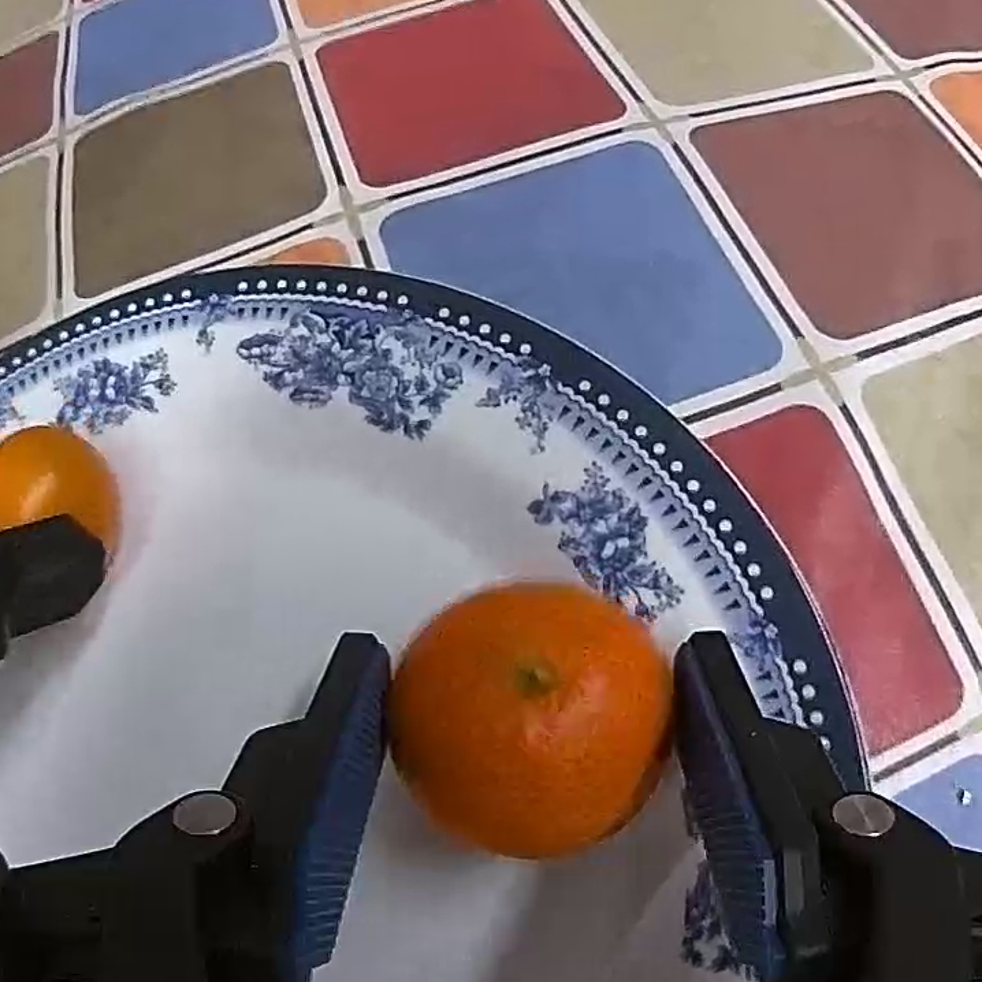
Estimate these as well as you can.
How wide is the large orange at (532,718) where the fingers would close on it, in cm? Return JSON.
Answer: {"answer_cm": 3.8}
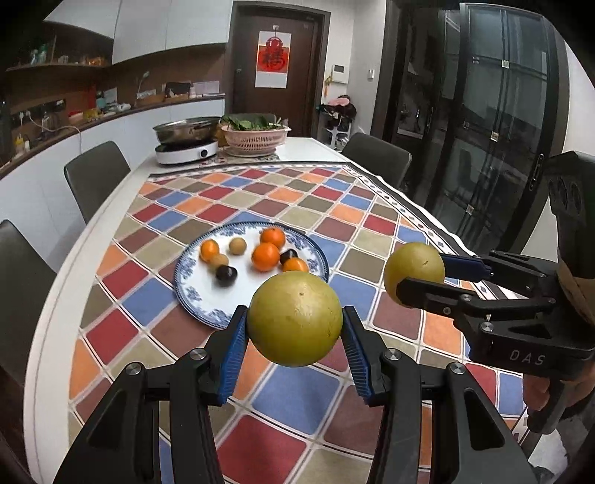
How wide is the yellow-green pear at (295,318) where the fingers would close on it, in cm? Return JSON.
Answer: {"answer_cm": 4.5}
